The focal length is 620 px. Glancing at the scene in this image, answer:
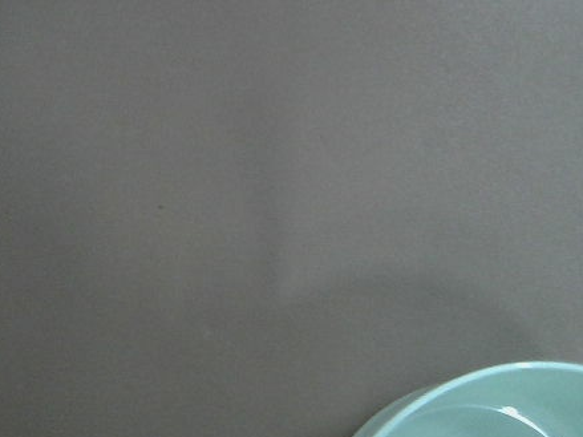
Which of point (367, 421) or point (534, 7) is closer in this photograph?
point (367, 421)

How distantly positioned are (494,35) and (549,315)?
9.6 cm

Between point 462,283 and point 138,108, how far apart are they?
118mm

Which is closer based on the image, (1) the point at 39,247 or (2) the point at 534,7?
(1) the point at 39,247

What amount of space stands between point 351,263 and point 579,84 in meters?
0.102

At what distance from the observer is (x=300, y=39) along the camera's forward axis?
0.666ft

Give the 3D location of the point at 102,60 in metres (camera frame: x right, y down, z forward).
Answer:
(-0.060, -0.050, 0.193)

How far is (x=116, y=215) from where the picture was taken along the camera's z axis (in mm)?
189

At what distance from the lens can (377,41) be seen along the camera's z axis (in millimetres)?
207

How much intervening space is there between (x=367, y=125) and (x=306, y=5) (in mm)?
45

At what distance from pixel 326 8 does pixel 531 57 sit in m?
0.073

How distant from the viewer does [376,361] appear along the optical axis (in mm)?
196

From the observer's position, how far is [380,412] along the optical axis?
19.1cm

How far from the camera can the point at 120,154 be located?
191 millimetres

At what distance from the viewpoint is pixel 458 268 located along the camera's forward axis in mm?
203

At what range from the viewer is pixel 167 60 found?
0.643 feet

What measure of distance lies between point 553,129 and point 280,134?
93 mm

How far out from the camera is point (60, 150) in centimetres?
18.8

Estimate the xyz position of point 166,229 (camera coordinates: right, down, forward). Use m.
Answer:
(-0.039, 0.003, 0.190)

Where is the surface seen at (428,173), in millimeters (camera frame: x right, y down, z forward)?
(45, -15, 205)
